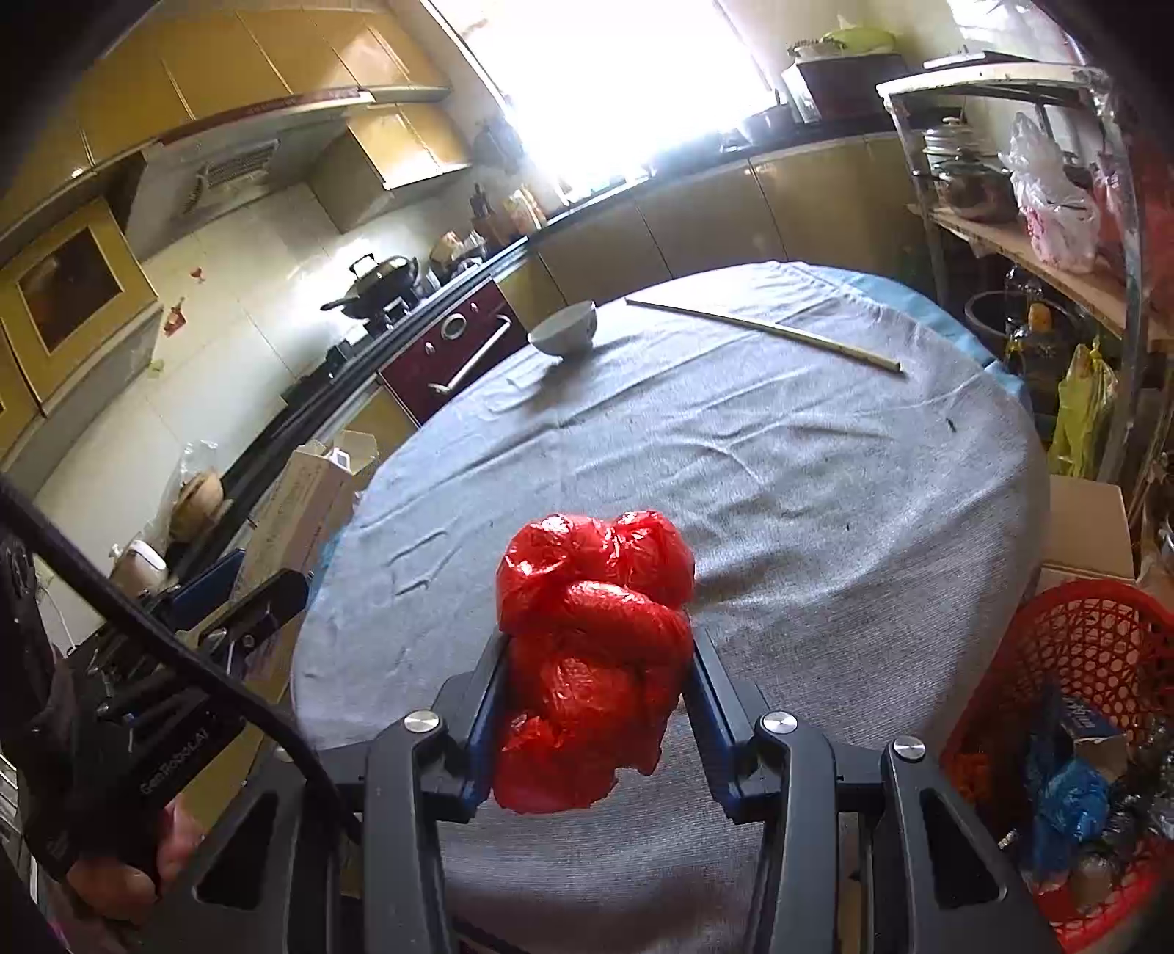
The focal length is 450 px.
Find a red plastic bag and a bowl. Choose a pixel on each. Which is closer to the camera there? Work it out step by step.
Red plastic bag: pixel (593, 594), depth ≈ 10.0 cm
Bowl: pixel (569, 332), depth ≈ 61.0 cm
Depths: 10.0 < 61.0
Answer: red plastic bag
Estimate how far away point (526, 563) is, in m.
0.108
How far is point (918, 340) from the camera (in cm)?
29.2
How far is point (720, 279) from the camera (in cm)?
63.2
